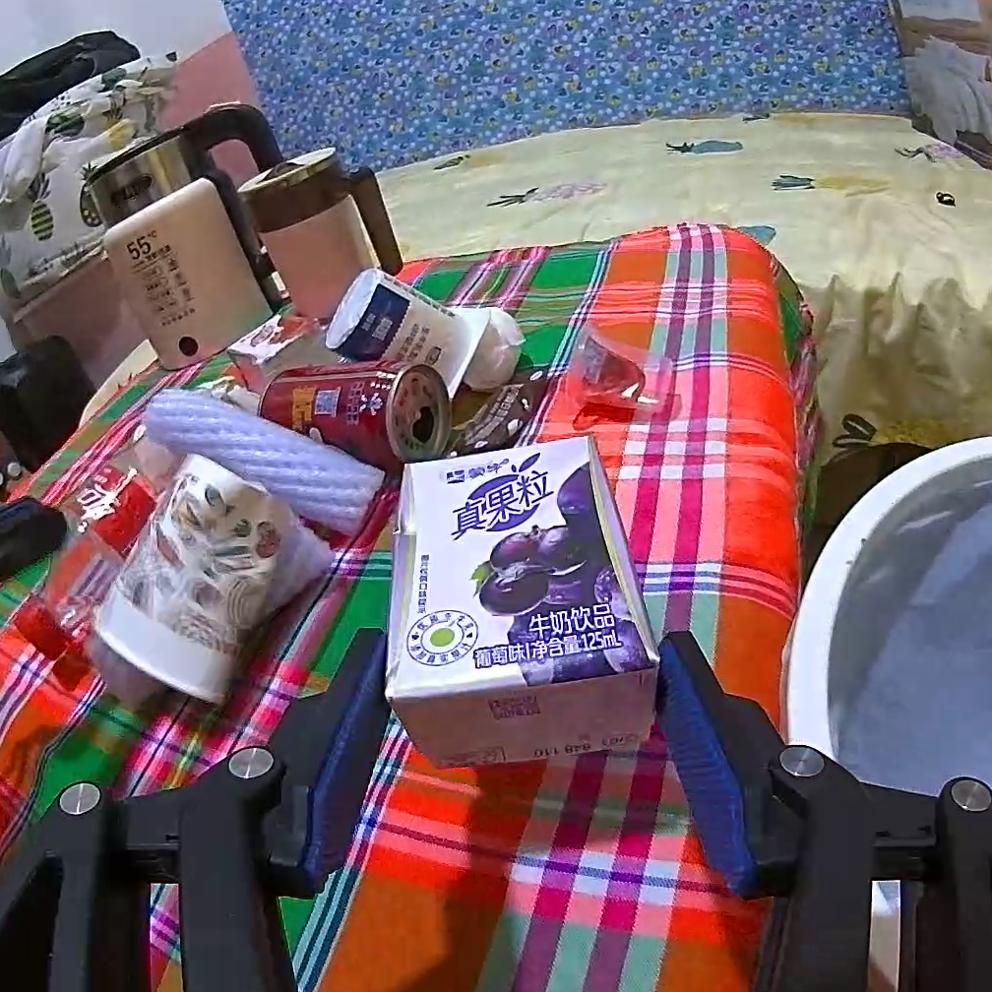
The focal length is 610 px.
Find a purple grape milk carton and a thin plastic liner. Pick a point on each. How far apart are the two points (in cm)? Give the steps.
Purple grape milk carton: pixel (525, 652), depth: about 11.0 cm
Thin plastic liner: pixel (973, 604), depth: about 21.3 cm
Offset across the image: about 20.6 cm
Depth offset = 21.3 - 11.0 = 10.3 cm
Distance = sqrt(offset across the image^2 + depth offset^2) = sqrt(20.6^2 + 10.3^2) = 23.0 cm
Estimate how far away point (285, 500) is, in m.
0.23
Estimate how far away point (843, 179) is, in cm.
73.5
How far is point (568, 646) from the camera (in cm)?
11.0
